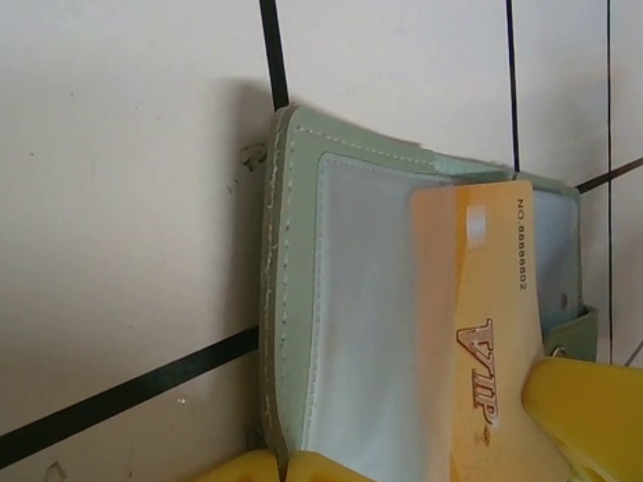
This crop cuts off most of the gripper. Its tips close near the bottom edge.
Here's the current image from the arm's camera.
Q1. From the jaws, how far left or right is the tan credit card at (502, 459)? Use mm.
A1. right 59

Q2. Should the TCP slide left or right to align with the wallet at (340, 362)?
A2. right

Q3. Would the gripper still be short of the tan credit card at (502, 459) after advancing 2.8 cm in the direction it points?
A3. Yep.

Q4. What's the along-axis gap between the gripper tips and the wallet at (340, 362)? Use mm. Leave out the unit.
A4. 14

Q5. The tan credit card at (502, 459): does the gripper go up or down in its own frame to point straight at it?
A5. down

